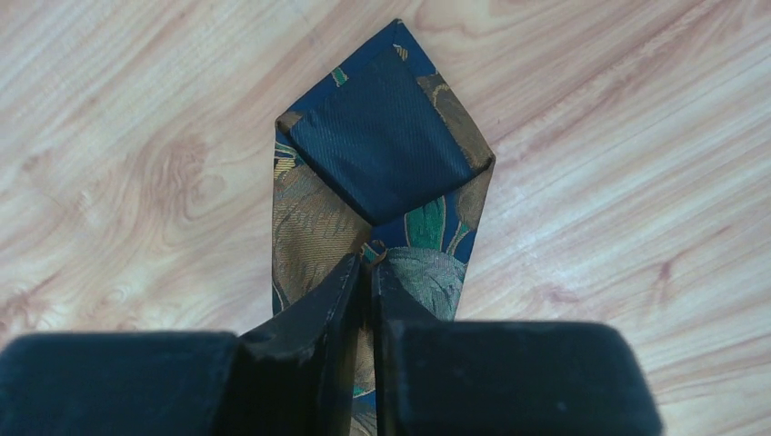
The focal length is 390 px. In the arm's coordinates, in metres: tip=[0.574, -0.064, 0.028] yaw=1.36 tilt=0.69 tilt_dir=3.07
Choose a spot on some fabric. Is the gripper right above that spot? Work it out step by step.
Fabric: pixel (384, 159)
Going straight down, the gripper lands at: (366, 262)
Gap right in the picture ≈ 0.008 m
Gap up in the picture ≈ 0.040 m
Picture right, in the arm's axes = (cos(yaw), sin(yaw)) = (cos(1.36), sin(1.36)) = (0.209, 0.978)
Picture up, in the arm's axes = (-sin(yaw), cos(yaw)) = (-0.978, 0.209)
Move = gap right × picture right + gap up × picture up = 0.008 × (0.209, 0.978) + 0.040 × (-0.978, 0.209) = (-0.037, 0.016) m
Goal = tip + move = (0.574, -0.064) + (-0.037, 0.016) = (0.537, -0.048) m
Length of the move = √((-0.037)² + 0.016²) = 0.040 m
Lined up (within 0.02 m)? 0.040 ≥ 0.02, so no
